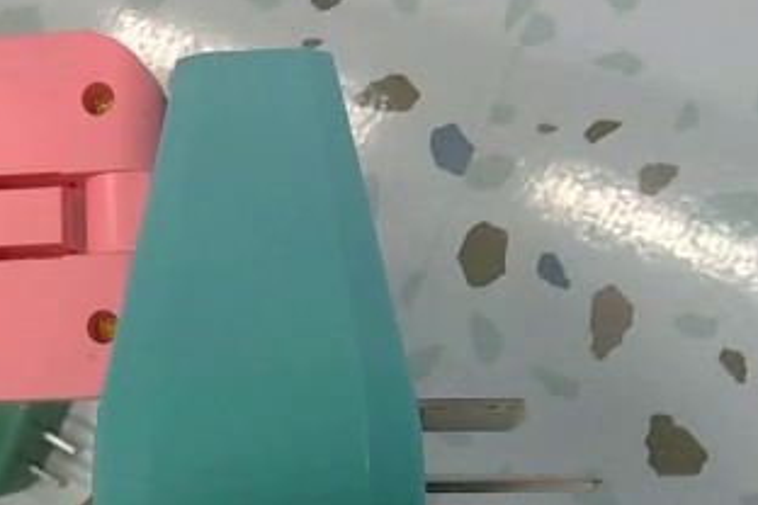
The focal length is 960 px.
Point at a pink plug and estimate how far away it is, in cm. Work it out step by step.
Pixel: (1, 146)
Endpoints: (6, 41), (14, 400)
Size in pixels = sqrt((14 - 6)^2 + (400 - 41)^2) = 359 px
Physical size: about 6.2 cm
Depth = focal length * physical size / size in pixels = 960 * 6.2 / 359 = 16.6 cm
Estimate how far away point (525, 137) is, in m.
0.278
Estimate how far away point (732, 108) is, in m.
0.260
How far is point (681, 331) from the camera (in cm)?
26.9
